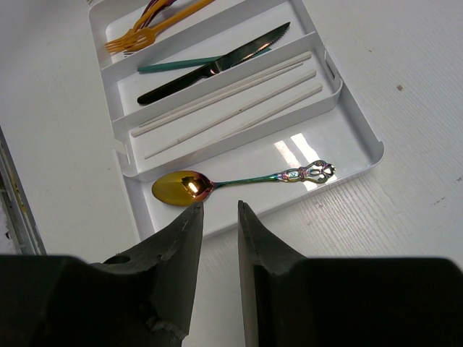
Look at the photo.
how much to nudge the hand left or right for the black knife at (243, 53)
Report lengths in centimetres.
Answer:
1.9 cm right
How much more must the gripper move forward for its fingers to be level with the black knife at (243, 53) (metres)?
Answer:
0.264 m
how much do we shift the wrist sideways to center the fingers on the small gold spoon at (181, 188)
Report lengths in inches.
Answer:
2.0 in left
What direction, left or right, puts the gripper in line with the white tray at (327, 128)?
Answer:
right
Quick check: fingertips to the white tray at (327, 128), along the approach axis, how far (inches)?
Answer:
6.4 in
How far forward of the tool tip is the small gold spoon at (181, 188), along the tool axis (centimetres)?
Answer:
11.1 cm
